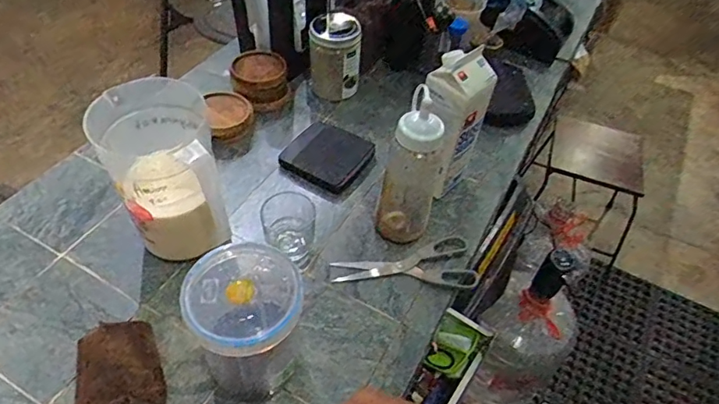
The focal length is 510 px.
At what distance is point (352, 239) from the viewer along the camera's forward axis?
2.471 ft

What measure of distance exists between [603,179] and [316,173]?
4.900ft

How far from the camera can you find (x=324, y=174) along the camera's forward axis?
32.43 inches

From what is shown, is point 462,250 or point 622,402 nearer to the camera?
point 462,250

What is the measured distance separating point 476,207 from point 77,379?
59.8 centimetres

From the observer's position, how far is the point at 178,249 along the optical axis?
670 millimetres

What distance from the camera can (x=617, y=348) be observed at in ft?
5.877

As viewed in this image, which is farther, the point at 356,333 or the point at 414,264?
the point at 414,264

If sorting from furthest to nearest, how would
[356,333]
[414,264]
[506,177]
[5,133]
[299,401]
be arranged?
[5,133] → [506,177] → [414,264] → [356,333] → [299,401]

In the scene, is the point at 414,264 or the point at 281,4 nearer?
the point at 414,264

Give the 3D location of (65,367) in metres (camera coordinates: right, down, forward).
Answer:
(-0.345, 0.195, 0.599)

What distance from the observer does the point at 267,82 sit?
0.898m

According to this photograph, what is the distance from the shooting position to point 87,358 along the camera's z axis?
590 millimetres

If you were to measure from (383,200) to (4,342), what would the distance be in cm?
50.1

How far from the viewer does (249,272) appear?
1.676 ft

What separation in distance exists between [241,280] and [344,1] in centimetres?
67.3

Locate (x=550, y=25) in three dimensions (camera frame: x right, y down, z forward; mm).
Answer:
(411, -380, 1097)

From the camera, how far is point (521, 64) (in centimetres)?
112.1

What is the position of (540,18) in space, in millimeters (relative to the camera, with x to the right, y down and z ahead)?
(386, -391, 1083)

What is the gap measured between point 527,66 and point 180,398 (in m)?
0.948

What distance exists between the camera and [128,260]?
0.704 m

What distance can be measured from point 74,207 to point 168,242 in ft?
0.653

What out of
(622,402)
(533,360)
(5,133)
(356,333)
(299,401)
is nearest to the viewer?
(299,401)
